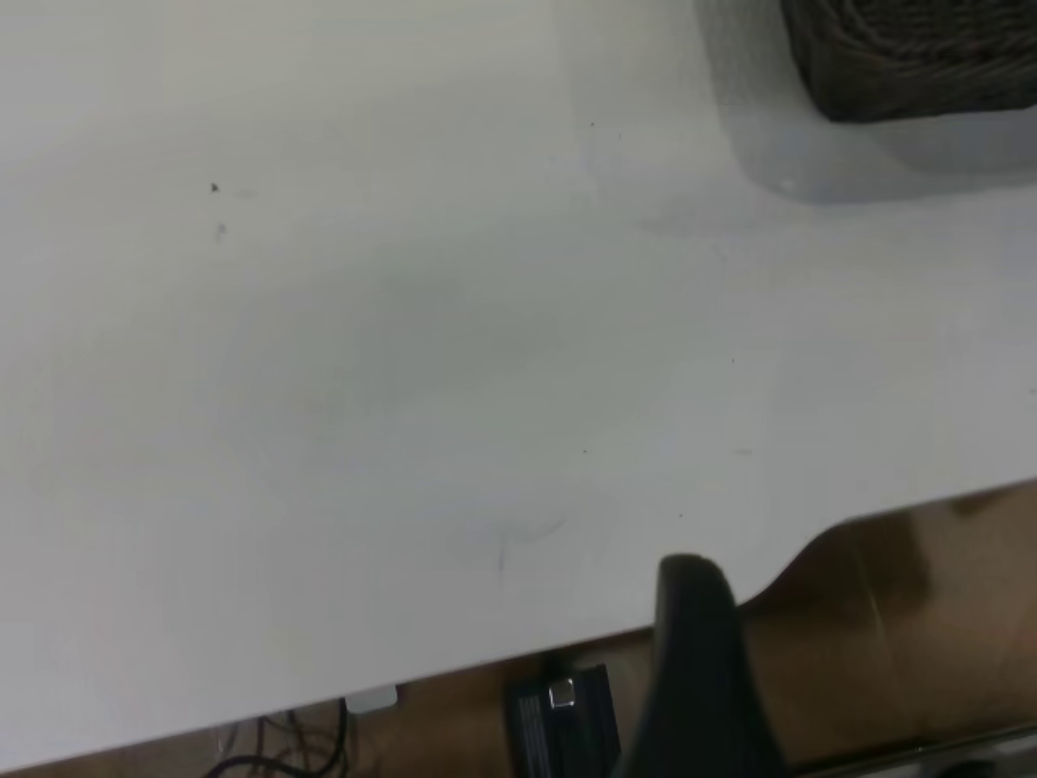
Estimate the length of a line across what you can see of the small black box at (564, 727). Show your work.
Actual size ≈ 11.8 cm
Endpoints: (509, 737), (615, 719)
Apparent size = √((615 - 509)² + (737 - 719)²) = 108 px
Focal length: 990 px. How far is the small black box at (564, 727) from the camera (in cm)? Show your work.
Depth = focal length · actual size / apparent size = 990 · 11.8 / 108 = 108.2 cm
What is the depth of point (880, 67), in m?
0.38
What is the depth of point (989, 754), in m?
1.08
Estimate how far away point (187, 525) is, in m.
0.41
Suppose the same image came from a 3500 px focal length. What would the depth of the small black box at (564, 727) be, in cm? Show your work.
Depth = focal length · actual size / apparent size = 3500 · 11.8 / 108 = 382.4 cm
